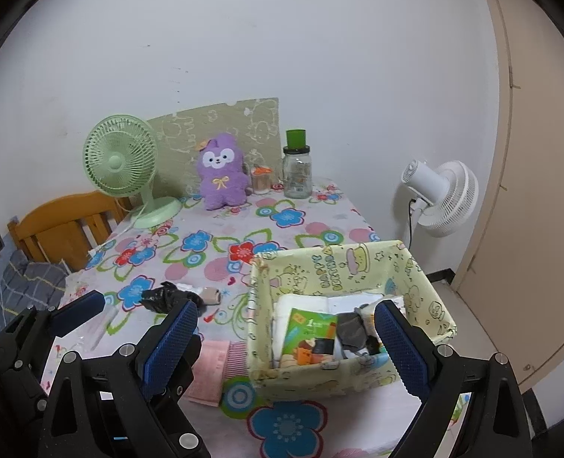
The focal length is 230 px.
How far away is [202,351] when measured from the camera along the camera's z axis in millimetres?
255

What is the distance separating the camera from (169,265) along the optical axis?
1.391 feet

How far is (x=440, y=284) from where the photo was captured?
1199 millimetres

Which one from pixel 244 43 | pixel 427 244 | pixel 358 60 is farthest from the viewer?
pixel 427 244

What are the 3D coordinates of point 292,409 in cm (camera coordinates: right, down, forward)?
(1.1, 19.8, 19.4)

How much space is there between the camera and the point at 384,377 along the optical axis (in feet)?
0.58

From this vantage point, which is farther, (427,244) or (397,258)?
(427,244)

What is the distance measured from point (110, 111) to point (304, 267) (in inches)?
31.14

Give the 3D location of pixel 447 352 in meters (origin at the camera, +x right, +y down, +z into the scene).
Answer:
(0.061, 0.045, 0.059)

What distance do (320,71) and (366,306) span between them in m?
0.67

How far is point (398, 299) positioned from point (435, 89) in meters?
0.86

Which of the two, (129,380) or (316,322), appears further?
(316,322)

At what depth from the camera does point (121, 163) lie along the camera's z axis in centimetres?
43.0

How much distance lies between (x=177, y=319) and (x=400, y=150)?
2.883 ft

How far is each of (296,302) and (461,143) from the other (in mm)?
1010

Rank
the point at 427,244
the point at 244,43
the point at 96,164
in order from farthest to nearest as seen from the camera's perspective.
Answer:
1. the point at 427,244
2. the point at 244,43
3. the point at 96,164

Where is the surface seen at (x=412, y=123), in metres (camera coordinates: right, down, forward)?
(0.480, -0.397, 0.685)

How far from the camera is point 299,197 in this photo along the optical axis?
24.96 inches

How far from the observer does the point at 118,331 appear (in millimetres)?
281

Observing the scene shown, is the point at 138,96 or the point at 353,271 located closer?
the point at 353,271

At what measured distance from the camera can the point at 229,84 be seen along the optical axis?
1.886 ft

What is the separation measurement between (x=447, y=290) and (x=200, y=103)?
1.61 m

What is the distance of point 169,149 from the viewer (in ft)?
2.13
